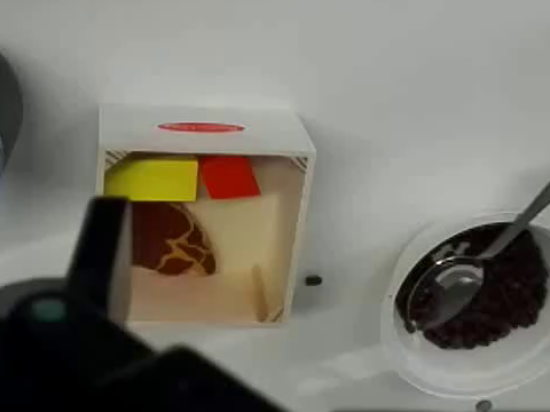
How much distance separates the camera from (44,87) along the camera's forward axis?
51.9cm

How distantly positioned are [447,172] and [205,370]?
52.7cm

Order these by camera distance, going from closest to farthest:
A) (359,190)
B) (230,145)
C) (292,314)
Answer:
(230,145), (359,190), (292,314)

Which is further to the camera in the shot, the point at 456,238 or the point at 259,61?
the point at 456,238

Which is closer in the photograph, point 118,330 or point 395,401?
point 118,330

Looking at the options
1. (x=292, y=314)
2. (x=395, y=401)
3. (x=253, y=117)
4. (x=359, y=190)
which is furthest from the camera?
(x=395, y=401)

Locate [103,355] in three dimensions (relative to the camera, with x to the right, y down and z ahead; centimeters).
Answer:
(-2.1, 1.8, 10.3)

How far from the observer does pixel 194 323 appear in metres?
0.571

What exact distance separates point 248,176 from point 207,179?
0.083 ft

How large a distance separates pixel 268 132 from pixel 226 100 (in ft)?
0.132

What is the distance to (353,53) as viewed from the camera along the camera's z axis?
548 millimetres

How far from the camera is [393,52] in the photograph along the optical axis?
1.814 ft

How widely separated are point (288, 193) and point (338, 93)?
75mm

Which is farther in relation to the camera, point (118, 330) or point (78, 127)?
point (78, 127)

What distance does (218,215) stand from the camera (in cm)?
58.5

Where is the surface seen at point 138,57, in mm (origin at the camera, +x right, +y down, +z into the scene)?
(-87, -94, 521)

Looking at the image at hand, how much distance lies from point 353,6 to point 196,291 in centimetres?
22.2

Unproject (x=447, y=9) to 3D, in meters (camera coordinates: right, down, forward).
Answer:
(0.110, -0.127, 0.546)

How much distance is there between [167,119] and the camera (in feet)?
1.751

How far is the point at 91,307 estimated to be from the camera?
0.382ft

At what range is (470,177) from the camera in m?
0.612

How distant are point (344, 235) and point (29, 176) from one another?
226mm

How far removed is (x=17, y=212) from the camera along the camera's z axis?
55.7cm
